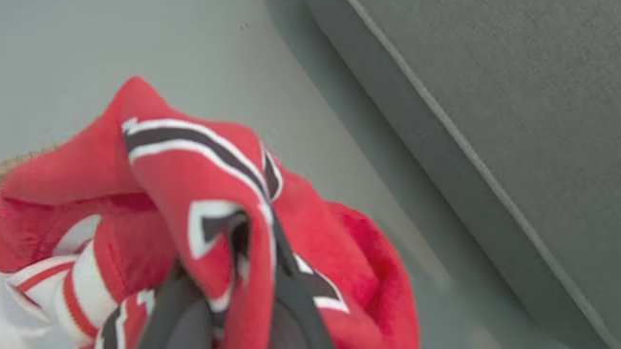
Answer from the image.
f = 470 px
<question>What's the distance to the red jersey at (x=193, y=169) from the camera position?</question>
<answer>3.2 inches</answer>
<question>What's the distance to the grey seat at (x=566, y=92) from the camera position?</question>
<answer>14.4 inches</answer>
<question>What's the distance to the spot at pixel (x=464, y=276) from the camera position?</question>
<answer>21.1 inches</answer>
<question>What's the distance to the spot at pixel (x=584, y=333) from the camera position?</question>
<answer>17.4 inches</answer>
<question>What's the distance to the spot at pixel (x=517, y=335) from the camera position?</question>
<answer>21.0 inches</answer>
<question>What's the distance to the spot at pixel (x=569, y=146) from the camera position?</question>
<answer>14.9 inches</answer>
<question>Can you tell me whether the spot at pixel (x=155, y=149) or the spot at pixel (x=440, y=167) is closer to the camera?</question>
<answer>the spot at pixel (x=155, y=149)</answer>
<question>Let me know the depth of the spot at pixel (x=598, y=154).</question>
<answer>14.5 inches</answer>
